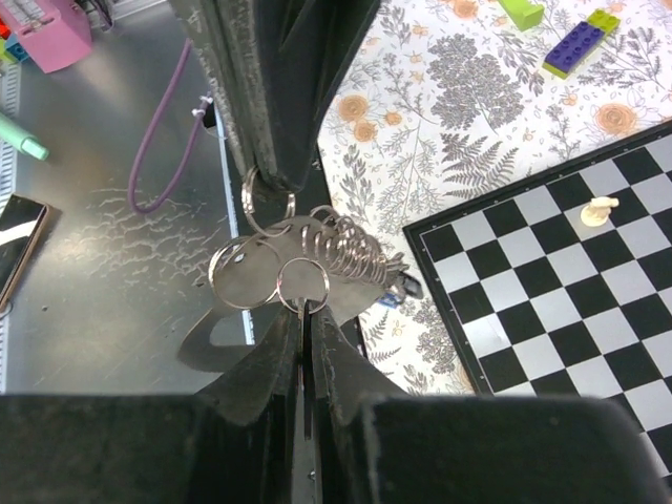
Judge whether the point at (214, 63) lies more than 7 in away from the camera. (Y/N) N.
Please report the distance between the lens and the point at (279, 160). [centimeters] 12.8 cm.
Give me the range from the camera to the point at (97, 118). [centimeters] 67.2 cm.
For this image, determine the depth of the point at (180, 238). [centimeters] 57.7 cm.
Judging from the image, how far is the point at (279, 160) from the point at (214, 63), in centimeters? 3.2 cm.
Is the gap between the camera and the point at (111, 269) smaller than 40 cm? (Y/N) N.
